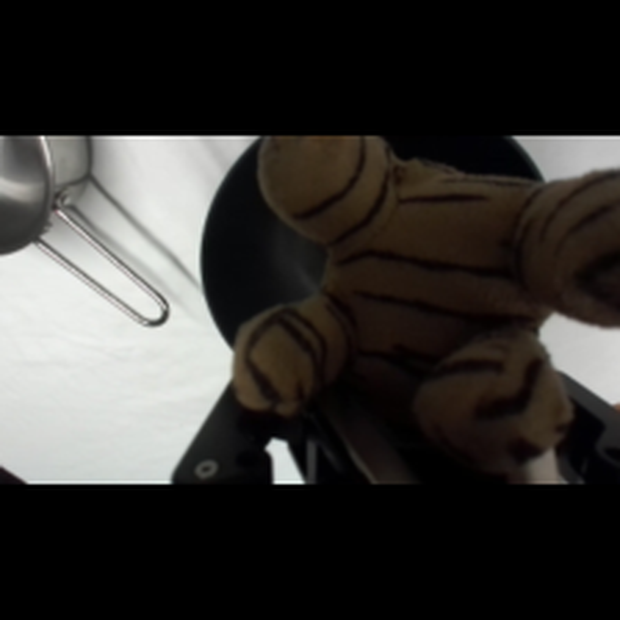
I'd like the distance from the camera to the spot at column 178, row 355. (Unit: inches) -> 11.3 inches
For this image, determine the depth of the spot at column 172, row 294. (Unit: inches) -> 10.1 inches
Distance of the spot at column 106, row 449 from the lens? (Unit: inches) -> 14.5 inches
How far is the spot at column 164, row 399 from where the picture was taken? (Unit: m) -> 0.317 meters
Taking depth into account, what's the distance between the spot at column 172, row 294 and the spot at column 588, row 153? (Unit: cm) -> 27.7 centimeters
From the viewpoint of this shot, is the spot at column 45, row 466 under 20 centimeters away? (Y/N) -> N
